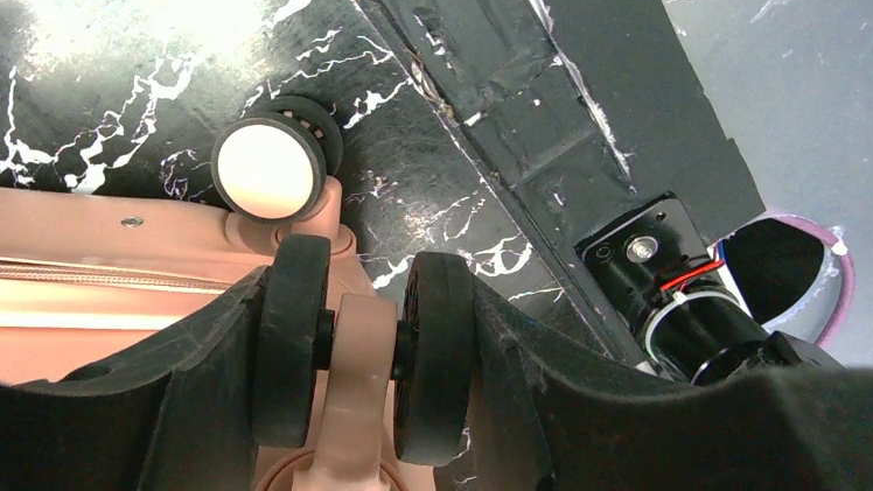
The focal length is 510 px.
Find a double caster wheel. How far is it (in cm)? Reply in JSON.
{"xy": [278, 149], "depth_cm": 24.1}
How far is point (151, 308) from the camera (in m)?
0.230
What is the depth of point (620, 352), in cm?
36.8
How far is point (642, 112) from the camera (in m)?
0.285
